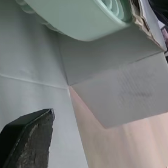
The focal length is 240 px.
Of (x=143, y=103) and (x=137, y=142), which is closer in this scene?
(x=143, y=103)

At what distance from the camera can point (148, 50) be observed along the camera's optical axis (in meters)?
0.161

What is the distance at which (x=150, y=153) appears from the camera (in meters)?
0.320

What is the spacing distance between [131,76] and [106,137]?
7.3cm

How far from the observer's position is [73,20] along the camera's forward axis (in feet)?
0.342

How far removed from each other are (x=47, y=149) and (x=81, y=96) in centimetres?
11.1

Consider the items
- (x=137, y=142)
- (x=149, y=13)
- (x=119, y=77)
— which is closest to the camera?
(x=149, y=13)

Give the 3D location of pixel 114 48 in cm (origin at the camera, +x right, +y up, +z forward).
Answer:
(2.3, 2.6, 17.6)

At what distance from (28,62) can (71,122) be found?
0.055m

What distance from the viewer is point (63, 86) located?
186 millimetres

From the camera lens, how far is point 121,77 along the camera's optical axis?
184mm

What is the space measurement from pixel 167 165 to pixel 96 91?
262 millimetres

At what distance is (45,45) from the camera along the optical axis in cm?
18.1

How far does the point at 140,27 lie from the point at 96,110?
0.367ft

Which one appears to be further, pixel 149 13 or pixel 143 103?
pixel 143 103

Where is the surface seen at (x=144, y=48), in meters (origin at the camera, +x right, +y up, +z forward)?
(0.042, 0.025, 0.163)

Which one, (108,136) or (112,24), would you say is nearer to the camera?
(112,24)

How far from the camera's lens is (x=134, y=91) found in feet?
0.632

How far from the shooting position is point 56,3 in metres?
0.096

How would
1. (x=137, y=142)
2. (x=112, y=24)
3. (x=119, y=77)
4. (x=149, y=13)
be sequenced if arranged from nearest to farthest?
(x=112, y=24) → (x=149, y=13) → (x=119, y=77) → (x=137, y=142)

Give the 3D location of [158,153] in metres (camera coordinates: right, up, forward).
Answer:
(0.117, -0.109, 0.356)

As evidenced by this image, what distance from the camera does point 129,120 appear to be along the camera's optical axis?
8.49 inches
